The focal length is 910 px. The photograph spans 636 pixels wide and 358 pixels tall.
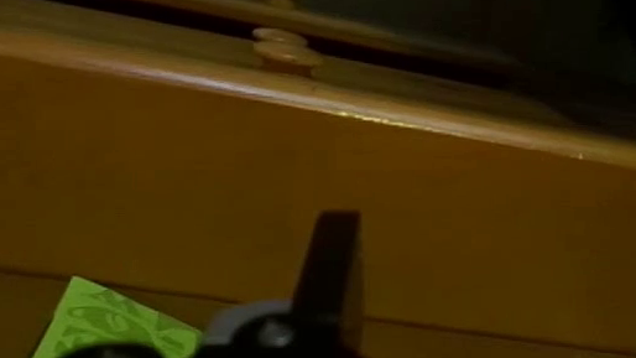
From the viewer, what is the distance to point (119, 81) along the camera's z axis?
0.349m

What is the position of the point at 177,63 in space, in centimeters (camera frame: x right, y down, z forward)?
(-5.3, -4.5, 36.0)

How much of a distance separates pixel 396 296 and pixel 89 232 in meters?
0.121

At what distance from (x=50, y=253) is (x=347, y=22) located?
59.3 cm

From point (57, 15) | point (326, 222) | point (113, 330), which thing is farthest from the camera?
point (57, 15)

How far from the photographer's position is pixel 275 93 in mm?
353

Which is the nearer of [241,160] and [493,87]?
[241,160]

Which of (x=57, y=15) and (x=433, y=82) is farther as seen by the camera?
(x=433, y=82)

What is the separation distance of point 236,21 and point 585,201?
1.860ft

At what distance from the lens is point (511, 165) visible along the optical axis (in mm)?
356

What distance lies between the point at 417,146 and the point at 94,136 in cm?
12.2

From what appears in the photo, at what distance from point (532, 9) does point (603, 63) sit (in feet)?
0.421

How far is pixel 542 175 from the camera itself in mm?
356

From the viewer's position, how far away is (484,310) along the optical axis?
0.369 metres

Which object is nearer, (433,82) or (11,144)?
(11,144)

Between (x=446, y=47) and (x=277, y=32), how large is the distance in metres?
0.194

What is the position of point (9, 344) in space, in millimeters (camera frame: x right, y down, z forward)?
(-116, 63, 372)

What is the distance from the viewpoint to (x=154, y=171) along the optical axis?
35.8 cm

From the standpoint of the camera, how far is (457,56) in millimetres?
906

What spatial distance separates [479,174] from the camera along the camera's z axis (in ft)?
1.168

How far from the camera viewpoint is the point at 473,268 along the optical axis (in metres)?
0.364

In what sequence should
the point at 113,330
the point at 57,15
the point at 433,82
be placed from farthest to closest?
the point at 433,82, the point at 57,15, the point at 113,330

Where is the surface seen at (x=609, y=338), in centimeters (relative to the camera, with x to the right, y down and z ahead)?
(12.3, 6.8, 37.4)
